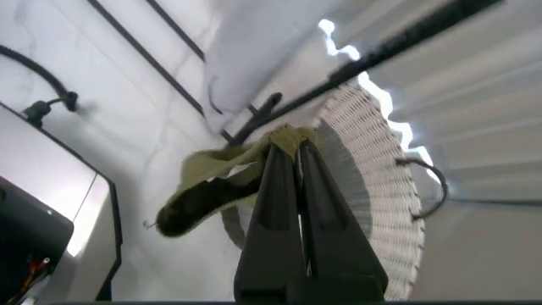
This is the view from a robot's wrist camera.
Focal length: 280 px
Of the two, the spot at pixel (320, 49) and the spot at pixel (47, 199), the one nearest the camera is the spot at pixel (47, 199).
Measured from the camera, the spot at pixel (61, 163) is 48.2 cm away.
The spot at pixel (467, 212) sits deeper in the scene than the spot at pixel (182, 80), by 37.5 cm.
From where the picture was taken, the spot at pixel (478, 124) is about 107.7 cm away.
